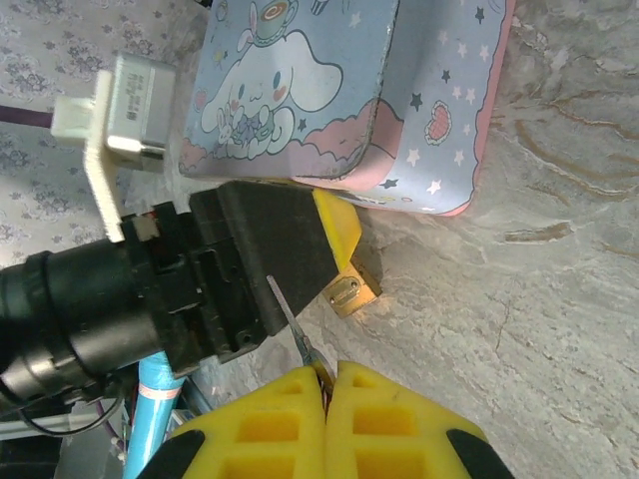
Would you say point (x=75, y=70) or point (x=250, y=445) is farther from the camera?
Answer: Point (x=75, y=70)
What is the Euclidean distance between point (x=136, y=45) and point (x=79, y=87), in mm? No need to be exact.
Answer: 117 mm
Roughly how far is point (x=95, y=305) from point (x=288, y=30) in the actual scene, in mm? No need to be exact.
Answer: 141 mm
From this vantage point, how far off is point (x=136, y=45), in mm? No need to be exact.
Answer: 645 mm
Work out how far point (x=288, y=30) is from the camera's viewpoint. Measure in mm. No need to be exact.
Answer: 174 mm
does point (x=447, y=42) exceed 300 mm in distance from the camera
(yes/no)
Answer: No
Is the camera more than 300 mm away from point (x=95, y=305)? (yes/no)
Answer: No
